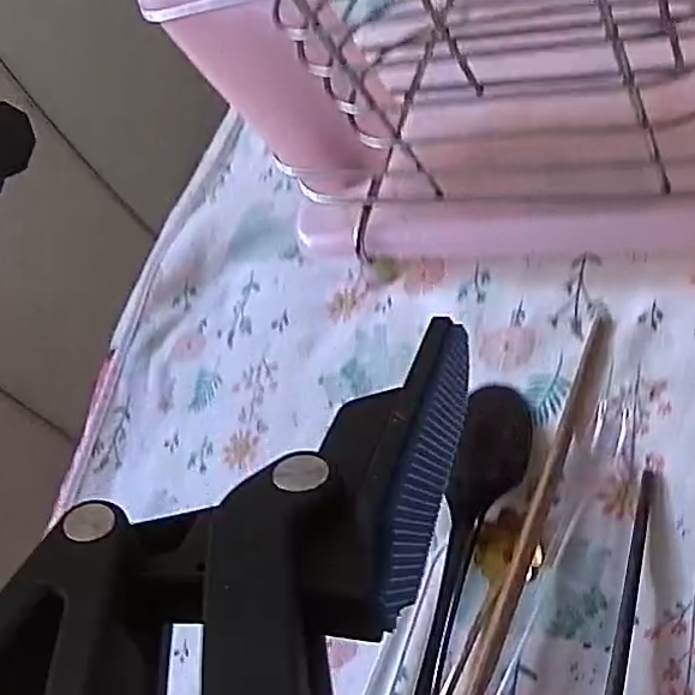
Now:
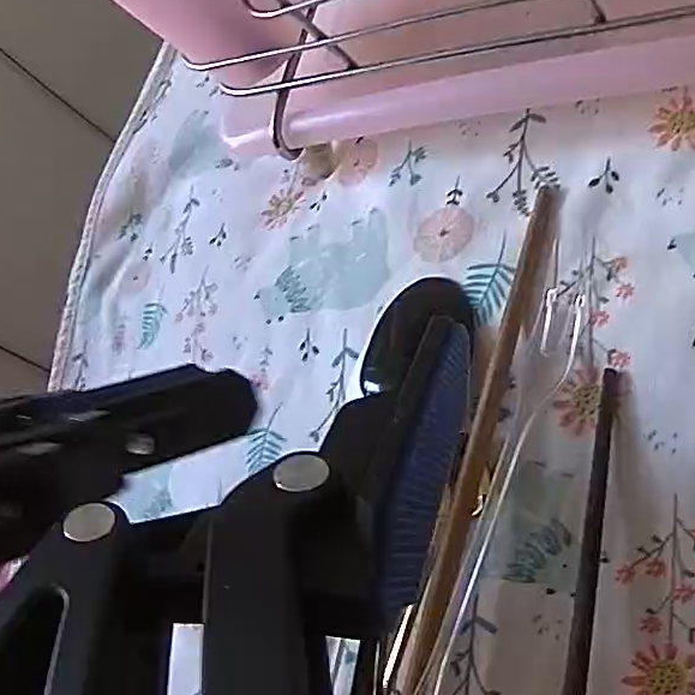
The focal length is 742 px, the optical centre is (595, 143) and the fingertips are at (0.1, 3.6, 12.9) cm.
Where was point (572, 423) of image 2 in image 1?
[613, 511]
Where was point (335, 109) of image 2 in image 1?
[415, 229]
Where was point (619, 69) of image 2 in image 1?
[674, 229]
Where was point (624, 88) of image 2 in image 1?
[675, 244]
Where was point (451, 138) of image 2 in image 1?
[517, 266]
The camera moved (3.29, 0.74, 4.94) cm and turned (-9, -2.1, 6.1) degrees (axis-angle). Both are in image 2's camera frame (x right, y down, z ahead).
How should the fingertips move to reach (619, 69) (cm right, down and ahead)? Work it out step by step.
Same point in image 1: (674, 229)
Lens distortion: small
With the camera's turn undone = (674, 229) rotated by (9, 2.1, -6.1) degrees = (704, 102)
Disparity in x = 704 - 619 = 85 px
Pixels from centre = 704 - 595 = 109 px
Depth = (focal length * move right - pixels from centre * move ahead) / disparity = (742 * 3.29 - 109 * 4.94) / 85 = (2441.18 - 538.46) / 85 = 1902.72 / 85 = 22.4 cm
Right of the camera = (x - centre x) * depth / focal length = (619 - 595) * 22.4 / 742 = 0.7 cm
Down from the camera = (y - centre y) * depth / focal length = (69 - 143) * 22.4 / 742 = -2.2 cm
From the fingertips = (right, down, depth) - fingertips = (0.7, -2.2, 22.4) - (0.1, 3.6, 12.9) = (0.6, -5.8, 9.5) cm
Between the fingers? no
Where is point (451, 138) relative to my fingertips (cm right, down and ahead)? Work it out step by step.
Same point in image 1: (517, 266)
Lens distortion: small
With the camera's turn undone = (517, 266) rotated by (9, 2.1, -6.1) degrees = (552, 154)
Disparity in x = 552 - 451 = 101 px
Pixels from centre = 552 - 595 = -43 px
Depth = (focal length * move right - pixels from centre * move ahead) / disparity = (742 * 3.29 - (-43) * 4.94) / 101 = (2441.18 - (-212.42)) / 101 = 2653.6 / 101 = 26.3 cm
Right of the camera = (x - centre x) * depth / focal length = (451 - 595) * 26.3 / 742 = -5.1 cm
Down from the camera = (y - centre y) * depth / focal length = (138 - 143) * 26.3 / 742 = -0.2 cm
From the fingertips = (right, down, depth) - fingertips = (-5.1, -0.2, 26.3) - (0.1, 3.6, 12.9) = (-5.2, -3.8, 13.4) cm
Between the fingers? no
